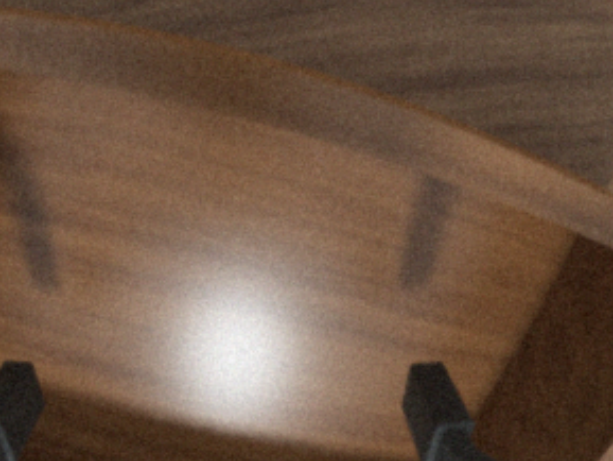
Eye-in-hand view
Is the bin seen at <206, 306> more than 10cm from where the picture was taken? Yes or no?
Yes
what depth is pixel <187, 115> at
11.1cm
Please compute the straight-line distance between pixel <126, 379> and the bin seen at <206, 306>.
3.9cm
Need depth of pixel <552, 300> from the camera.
13.9cm
